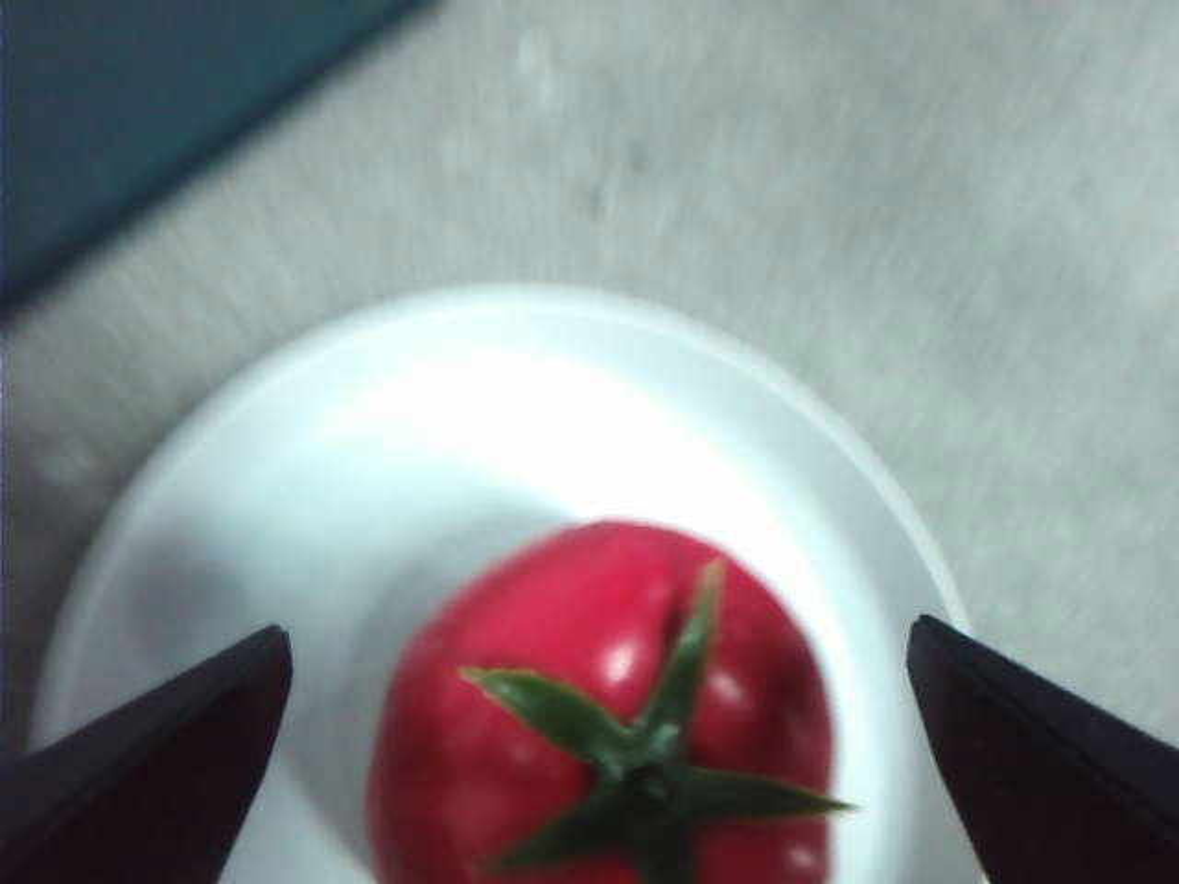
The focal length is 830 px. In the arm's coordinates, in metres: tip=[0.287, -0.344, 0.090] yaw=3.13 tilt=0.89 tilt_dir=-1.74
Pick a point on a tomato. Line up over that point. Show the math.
Tomato: at (603, 719)
Going straight down, the gripper lands at: (605, 650)
Error right in the picture ~ -0.001 m
Error up in the picture ~ -0.010 m
Picture right, in the arm's axes = (cos(yaw), sin(yaw)) = (cos(3.13), sin(3.13)) = (-1.000, 0.012)
Picture up, in the arm's axes = (-sin(yaw), cos(yaw)) = (-0.012, -1.000)
Move = error right * picture right + error up * picture up = -0.001 * (-1.000, 0.012) + (-0.010) * (-0.012, -1.000) = (0.001, 0.010) m
New position = tip + move = (0.287, -0.344) + (0.001, 0.010) = (0.288, -0.334) m
Length of the move = sqrt(0.001**2 + 0.010**2) = 0.010 m
Lined up already (within 0.02 m)? 0.010 < 0.02, so yes
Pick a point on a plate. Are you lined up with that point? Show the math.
Plate: at (439, 428)
Going straight down, the gripper lands at: (605, 650)
Error right in the picture ~ -0.031 m
Error up in the picture ~ 0.067 m
Picture right, in the arm's axes = (cos(yaw), sin(yaw)) = (cos(3.13), sin(3.13)) = (-1.000, 0.012)
Picture up, in the arm's axes = (-sin(yaw), cos(yaw)) = (-0.012, -1.000)
Move = error right * picture right + error up * picture up = -0.031 * (-1.000, 0.012) + 0.067 * (-0.012, -1.000) = (0.030, -0.067) m
New position = tip + move = (0.287, -0.344) + (0.030, -0.067) = (0.317, -0.411) m
Length of the move = sqrt(0.030**2 + (-0.067)**2) = 0.073 m
Lined up (within 0.02 m)? 0.073 >= 0.02, so no
